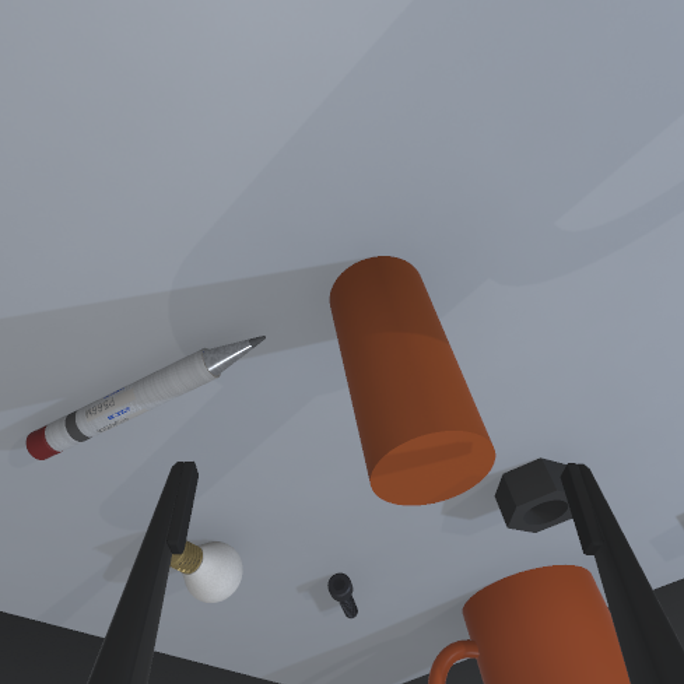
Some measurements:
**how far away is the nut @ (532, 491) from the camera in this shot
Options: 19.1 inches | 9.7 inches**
9.7 inches

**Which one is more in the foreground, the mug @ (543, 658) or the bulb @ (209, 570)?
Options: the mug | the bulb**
the bulb

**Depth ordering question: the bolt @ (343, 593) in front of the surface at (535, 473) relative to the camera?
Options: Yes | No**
No

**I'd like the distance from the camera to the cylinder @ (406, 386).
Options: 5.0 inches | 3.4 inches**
5.0 inches

